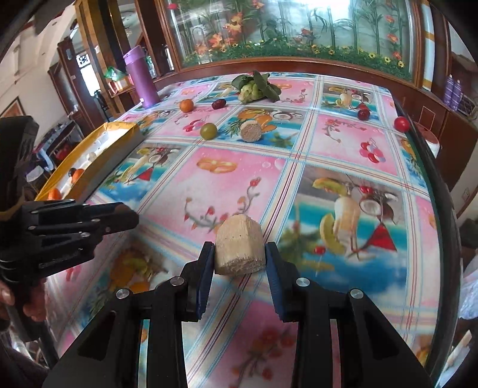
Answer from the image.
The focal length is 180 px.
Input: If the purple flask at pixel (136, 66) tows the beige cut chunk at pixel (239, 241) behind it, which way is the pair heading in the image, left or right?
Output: left
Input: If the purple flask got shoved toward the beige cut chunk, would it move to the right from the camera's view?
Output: yes
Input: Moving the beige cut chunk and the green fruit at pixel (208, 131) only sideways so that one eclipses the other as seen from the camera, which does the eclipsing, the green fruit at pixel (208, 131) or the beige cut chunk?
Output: the beige cut chunk
